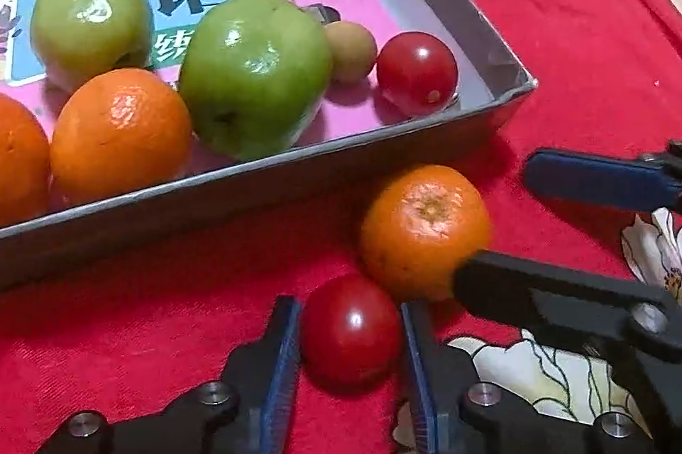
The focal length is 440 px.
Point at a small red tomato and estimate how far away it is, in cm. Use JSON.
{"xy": [416, 69], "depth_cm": 13.8}
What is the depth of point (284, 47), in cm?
10.7
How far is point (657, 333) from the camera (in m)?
0.069
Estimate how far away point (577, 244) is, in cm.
15.8
